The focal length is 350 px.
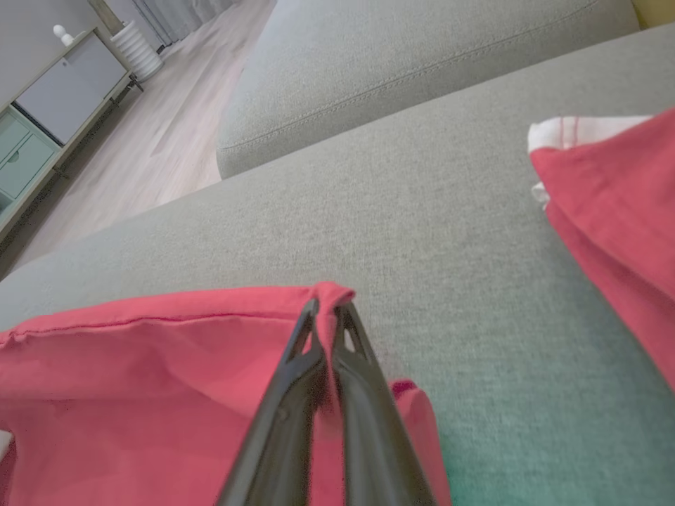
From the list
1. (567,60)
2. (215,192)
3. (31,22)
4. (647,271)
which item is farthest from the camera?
(31,22)

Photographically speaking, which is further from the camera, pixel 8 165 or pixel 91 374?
pixel 8 165

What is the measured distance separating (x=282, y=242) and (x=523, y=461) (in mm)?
179

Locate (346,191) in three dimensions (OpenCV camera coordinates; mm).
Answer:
(6, -43, 247)

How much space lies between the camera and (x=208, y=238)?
28.6 cm

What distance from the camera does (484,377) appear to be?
5.37 inches

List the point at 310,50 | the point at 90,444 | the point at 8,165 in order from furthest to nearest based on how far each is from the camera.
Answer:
the point at 8,165, the point at 310,50, the point at 90,444

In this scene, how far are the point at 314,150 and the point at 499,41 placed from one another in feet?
0.762

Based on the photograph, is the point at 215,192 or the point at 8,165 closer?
the point at 215,192

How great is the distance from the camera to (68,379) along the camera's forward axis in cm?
16.4

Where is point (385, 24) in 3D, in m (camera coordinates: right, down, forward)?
(0.060, -0.284, 0.454)

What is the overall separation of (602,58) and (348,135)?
18.6cm

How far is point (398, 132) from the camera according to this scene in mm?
279

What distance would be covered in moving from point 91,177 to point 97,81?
0.814m

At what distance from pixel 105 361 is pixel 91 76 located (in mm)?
2881

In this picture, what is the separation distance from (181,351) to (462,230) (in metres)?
0.148

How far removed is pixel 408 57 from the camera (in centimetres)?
41.0

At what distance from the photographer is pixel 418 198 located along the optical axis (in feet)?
0.697

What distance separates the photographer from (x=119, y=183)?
167.9cm

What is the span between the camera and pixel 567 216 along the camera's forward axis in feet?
0.363

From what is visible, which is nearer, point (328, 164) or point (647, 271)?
point (647, 271)

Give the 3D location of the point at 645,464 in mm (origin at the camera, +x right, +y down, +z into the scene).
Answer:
(97, 67, 103)

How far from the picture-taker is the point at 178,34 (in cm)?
333.6
